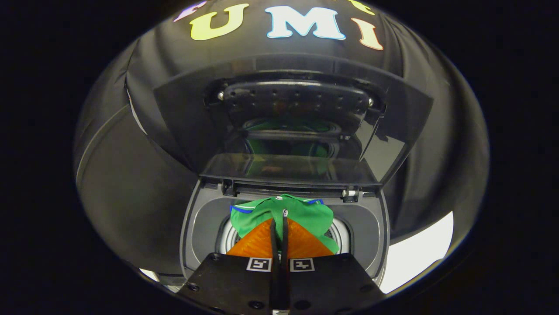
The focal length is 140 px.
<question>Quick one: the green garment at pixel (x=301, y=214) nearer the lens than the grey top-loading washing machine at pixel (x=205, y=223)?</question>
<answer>Yes.</answer>
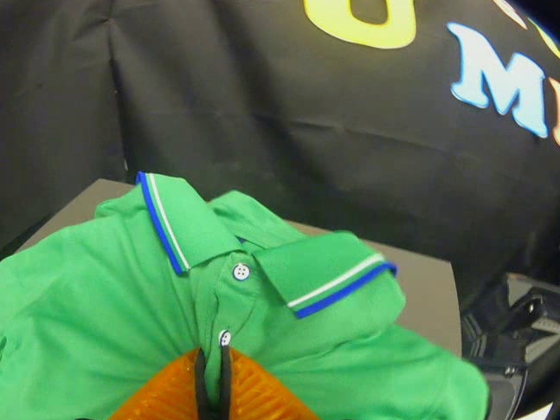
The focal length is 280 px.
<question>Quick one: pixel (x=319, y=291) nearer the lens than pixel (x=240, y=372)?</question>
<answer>No.</answer>
